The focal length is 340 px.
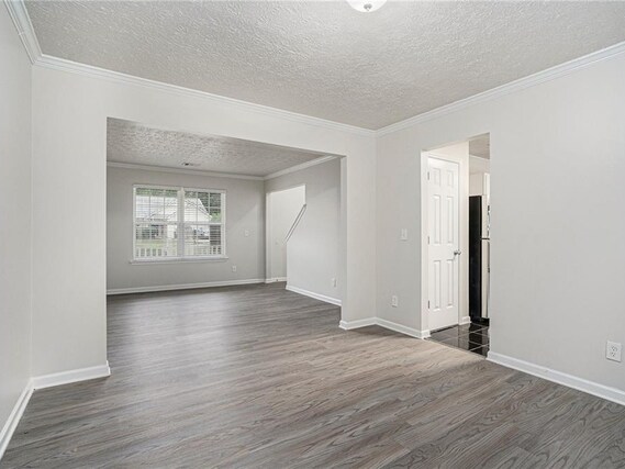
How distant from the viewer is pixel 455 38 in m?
2.21

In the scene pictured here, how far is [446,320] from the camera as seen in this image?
13.5 feet

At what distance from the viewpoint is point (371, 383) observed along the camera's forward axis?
264 centimetres

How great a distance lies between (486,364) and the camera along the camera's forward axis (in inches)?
117

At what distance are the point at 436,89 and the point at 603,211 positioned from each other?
1.61m

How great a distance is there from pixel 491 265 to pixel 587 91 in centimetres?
151

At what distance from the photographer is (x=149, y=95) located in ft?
9.74

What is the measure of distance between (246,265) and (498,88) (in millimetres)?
6190

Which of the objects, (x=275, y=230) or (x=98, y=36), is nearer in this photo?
(x=98, y=36)

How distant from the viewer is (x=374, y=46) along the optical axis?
7.63 ft

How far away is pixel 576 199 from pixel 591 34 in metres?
1.09

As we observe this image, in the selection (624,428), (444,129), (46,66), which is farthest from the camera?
(444,129)

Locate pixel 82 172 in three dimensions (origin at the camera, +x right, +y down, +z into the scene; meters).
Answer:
(-1.77, -0.48, 2.74)

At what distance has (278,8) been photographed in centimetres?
196

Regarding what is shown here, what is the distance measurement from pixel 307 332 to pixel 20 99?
3.21 meters

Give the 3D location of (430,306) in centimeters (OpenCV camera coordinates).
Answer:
(137, 84, 393)

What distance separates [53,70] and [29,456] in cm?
253

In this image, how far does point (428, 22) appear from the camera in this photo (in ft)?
6.72

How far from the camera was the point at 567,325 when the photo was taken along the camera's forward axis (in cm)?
254

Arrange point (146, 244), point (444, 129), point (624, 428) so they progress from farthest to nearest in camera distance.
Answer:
point (146, 244) → point (444, 129) → point (624, 428)

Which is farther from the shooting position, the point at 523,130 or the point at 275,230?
the point at 275,230

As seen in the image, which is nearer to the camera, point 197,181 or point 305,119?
point 305,119

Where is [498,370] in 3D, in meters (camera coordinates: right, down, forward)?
(1.56, 1.14, 2.83)
